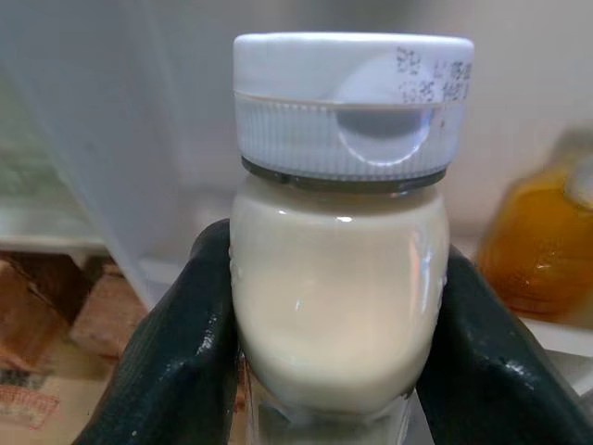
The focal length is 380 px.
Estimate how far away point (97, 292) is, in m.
0.494
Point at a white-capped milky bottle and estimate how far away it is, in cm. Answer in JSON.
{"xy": [348, 118], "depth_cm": 5.5}
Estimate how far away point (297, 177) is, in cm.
5.8
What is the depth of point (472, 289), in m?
0.065
